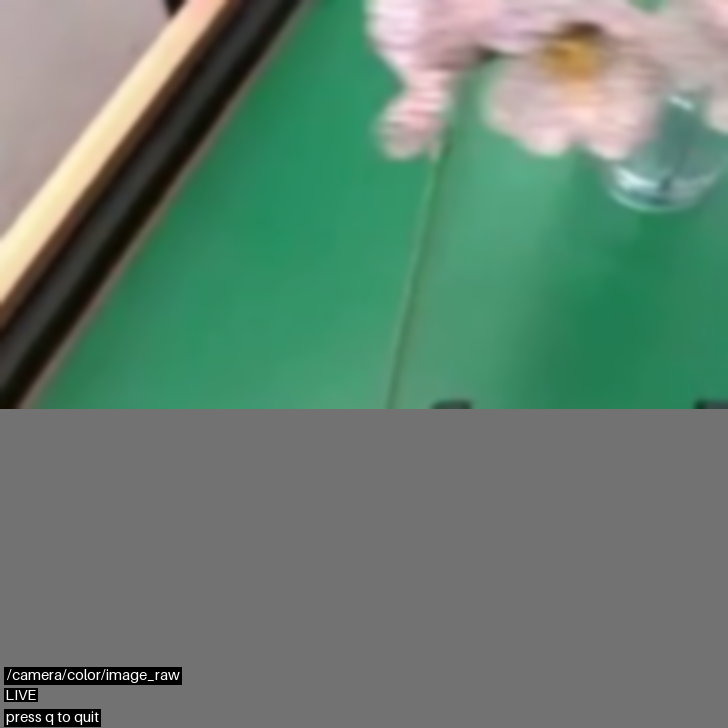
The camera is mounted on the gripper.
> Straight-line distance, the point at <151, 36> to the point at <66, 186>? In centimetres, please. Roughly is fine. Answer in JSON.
{"result_cm": 110}
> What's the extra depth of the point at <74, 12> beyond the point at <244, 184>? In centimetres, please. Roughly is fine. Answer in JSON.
{"result_cm": 107}
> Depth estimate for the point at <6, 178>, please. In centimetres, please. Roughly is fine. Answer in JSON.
{"result_cm": 133}
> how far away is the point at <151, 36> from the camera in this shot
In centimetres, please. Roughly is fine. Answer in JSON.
{"result_cm": 143}
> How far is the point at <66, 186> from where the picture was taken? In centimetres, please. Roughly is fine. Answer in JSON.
{"result_cm": 37}
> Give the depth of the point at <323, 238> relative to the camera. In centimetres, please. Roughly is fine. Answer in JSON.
{"result_cm": 38}
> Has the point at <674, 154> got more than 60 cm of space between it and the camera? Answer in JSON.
{"result": false}
